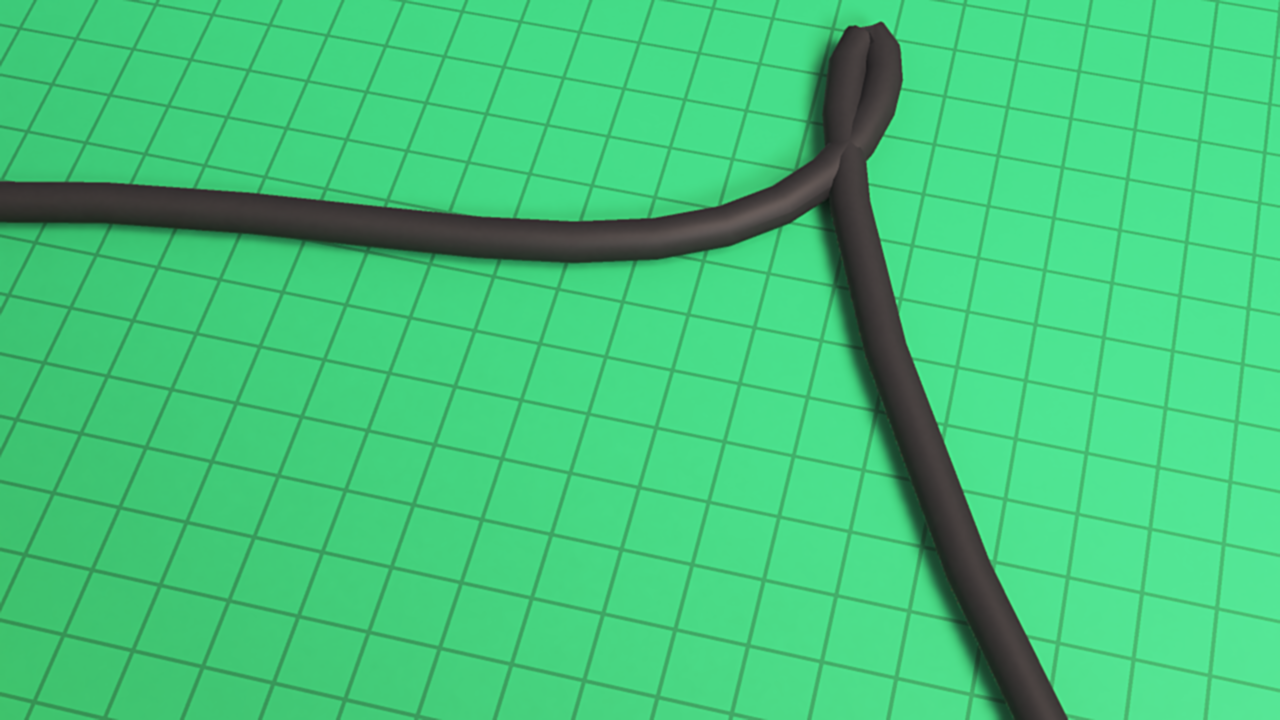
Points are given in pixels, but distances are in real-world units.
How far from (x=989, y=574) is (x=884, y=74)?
3.23 inches

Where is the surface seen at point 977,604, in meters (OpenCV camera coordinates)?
(0.042, 0.030, 0.249)

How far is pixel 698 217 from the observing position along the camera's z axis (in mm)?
282

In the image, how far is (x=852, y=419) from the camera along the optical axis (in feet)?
0.888

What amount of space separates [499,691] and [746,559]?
0.036m

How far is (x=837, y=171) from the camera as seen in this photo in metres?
0.287

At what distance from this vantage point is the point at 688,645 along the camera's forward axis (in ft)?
0.830

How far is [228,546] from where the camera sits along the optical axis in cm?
26.2

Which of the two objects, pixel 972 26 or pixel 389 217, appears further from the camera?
pixel 972 26

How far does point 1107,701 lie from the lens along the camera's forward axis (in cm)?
24.8

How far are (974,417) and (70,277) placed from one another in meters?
0.129

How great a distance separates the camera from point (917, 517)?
0.262 meters

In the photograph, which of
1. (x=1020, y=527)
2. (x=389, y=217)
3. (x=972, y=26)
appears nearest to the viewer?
(x=1020, y=527)

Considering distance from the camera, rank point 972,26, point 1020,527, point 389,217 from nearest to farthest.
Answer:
point 1020,527 → point 389,217 → point 972,26

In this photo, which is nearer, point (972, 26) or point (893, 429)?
point (893, 429)

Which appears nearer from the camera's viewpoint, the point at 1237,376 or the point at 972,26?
the point at 1237,376

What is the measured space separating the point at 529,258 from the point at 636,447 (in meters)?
0.033

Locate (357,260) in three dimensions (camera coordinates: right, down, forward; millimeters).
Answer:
(-40, -14, 286)

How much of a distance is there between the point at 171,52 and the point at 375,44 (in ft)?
0.103

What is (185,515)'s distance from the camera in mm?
265

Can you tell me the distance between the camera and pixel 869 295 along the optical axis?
10.80 inches

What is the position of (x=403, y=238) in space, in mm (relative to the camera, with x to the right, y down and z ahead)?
(-33, -17, 283)
